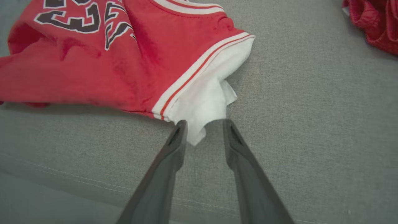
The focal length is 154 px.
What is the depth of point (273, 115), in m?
0.171
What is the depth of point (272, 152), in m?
0.160
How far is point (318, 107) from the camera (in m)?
0.170
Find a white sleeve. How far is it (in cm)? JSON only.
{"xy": [202, 99], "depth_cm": 14.2}
